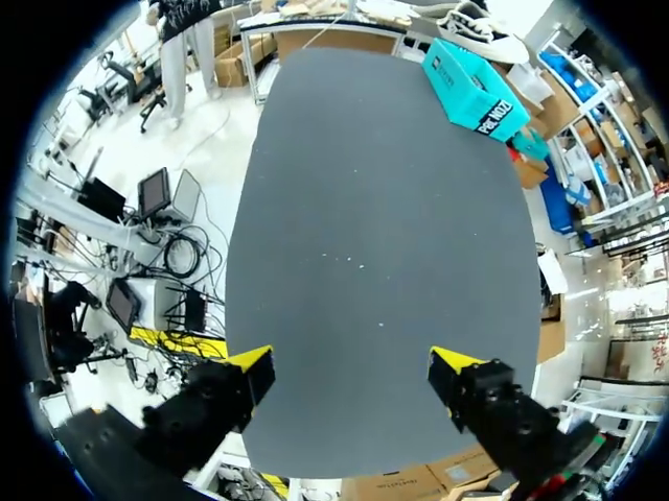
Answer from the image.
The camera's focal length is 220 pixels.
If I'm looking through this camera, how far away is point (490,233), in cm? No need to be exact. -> 40 cm.
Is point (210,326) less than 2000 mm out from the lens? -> Yes.
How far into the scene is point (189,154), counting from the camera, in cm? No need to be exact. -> 108 cm.
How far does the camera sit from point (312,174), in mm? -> 363 mm.
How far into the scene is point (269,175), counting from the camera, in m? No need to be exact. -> 0.35 m.
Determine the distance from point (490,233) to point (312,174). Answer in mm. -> 386 mm.
